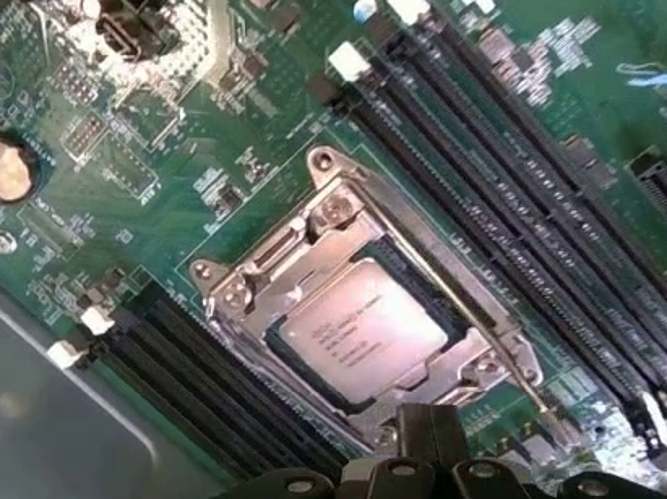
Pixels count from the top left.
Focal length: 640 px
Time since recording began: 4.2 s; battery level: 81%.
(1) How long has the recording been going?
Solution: The recording has been going for 4.2 s.
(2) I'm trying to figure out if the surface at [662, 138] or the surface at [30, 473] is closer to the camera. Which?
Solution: The surface at [662, 138] is nearer.
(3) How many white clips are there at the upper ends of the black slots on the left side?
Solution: There are two white clips there.
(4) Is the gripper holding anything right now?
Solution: Nothing that can be clearly seen
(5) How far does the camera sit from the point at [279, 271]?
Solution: Approximately 198 millimeters.
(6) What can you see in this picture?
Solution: There is a green circuit board with a silver processor in a metal frame, long black memory slots, small electronic parts and some dark gripper parts.
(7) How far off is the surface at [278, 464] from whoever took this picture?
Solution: The depth is 234 millimeters.
